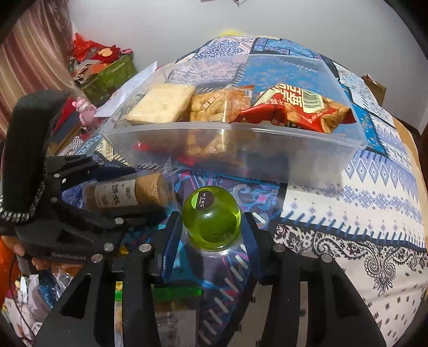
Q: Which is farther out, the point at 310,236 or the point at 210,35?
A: I'd go with the point at 210,35.
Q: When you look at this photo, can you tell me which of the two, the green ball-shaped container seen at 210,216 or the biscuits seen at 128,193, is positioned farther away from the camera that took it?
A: That's the biscuits.
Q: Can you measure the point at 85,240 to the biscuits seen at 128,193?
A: Roughly 5.7cm.
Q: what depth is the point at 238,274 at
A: Somewhere near 10.6cm.
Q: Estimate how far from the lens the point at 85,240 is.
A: 8.0cm.
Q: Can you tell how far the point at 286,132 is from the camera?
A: About 9.3cm.
